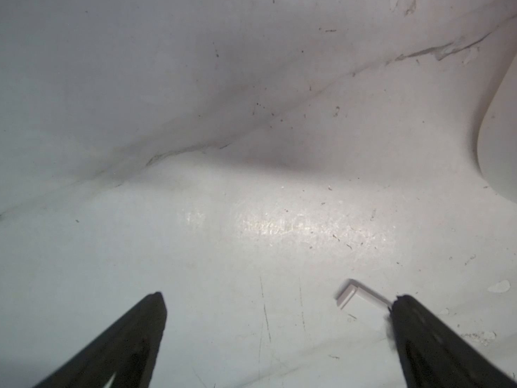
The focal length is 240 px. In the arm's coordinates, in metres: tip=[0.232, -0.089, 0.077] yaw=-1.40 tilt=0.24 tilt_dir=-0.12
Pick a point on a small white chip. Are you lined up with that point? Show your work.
Small white chip: at (350, 295)
Where the gripper would land: (275, 231)
Error right in the picture ≈ 0.055 m
Error up in the picture ≈ -0.050 m
Picture right, in the arm's axes = (cos(yaw), sin(yaw)) = (cos(-1.40), sin(-1.40)) = (0.170, -0.985)
Picture up, in the arm's axes = (-sin(yaw), cos(yaw)) = (0.985, 0.170)
Move = error right × picture right + error up × picture up = 0.055 × (0.170, -0.985) + (-0.050) × (0.985, 0.170) = (-0.040, -0.063) m
New position = tip + move = (0.232, -0.089) + (-0.040, -0.063) = (0.192, -0.152) m
Length of the move = √((-0.040)² + (-0.063)²) = 0.075 m
Lined up (within 0.02 m)? 0.075 ≥ 0.02, so no
